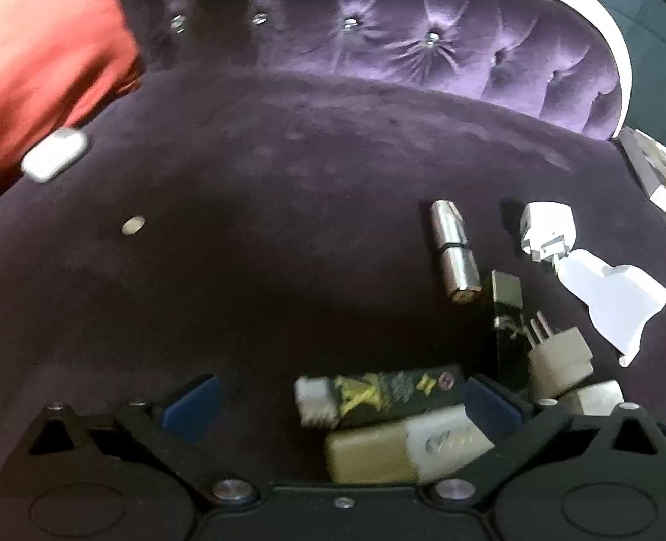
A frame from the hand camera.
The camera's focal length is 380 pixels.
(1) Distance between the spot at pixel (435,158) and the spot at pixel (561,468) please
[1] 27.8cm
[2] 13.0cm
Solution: [1] 27.8cm
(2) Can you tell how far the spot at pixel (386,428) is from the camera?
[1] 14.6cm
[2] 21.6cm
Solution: [1] 14.6cm
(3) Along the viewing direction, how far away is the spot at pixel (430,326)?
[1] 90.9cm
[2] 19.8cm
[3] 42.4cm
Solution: [2] 19.8cm
